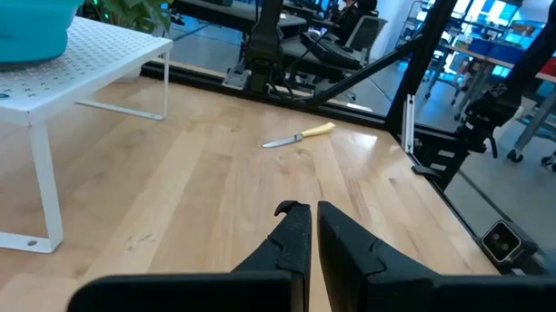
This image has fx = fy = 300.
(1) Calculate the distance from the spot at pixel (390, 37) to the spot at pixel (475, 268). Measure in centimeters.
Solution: 477.7
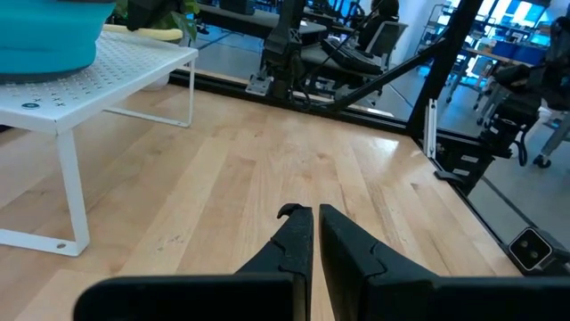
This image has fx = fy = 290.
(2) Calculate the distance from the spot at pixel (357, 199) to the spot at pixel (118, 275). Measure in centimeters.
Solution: 32.2
